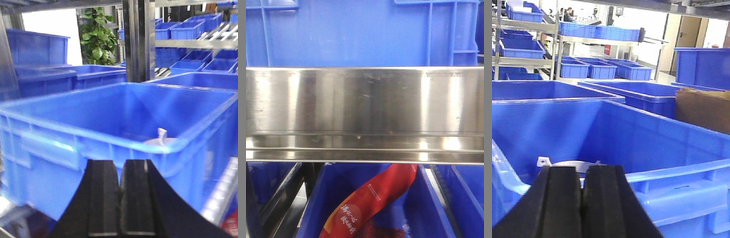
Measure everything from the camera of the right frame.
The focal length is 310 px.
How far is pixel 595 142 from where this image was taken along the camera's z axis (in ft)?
2.460

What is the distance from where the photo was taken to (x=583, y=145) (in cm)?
74.6

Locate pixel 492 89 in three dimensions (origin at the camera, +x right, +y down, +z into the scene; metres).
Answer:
(-0.393, -0.095, 1.014)

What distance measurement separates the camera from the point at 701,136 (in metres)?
0.495

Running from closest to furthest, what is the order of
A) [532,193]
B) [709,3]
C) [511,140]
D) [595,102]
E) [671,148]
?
[532,193], [671,148], [511,140], [595,102], [709,3]

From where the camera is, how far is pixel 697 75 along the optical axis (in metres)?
1.318

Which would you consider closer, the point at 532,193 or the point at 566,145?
the point at 532,193

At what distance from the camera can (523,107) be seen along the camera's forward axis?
0.648m

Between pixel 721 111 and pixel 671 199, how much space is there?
46.6 cm

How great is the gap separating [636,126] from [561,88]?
486mm

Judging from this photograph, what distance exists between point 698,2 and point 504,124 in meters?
0.892

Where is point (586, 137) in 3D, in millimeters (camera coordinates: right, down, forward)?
(-59, 44, 745)

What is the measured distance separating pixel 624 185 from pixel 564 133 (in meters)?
0.620

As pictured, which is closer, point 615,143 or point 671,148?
point 671,148

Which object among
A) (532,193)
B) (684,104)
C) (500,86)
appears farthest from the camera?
(500,86)

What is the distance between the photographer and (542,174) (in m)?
0.109

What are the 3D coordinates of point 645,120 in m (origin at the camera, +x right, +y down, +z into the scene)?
(0.064, 0.003, 0.603)

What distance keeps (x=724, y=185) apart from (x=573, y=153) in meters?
0.441

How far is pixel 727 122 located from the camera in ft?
2.346

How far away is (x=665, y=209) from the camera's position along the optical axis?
0.310 m

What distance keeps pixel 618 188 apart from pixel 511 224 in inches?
1.36

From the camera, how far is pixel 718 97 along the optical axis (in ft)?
2.430

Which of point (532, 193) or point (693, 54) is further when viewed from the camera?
point (693, 54)
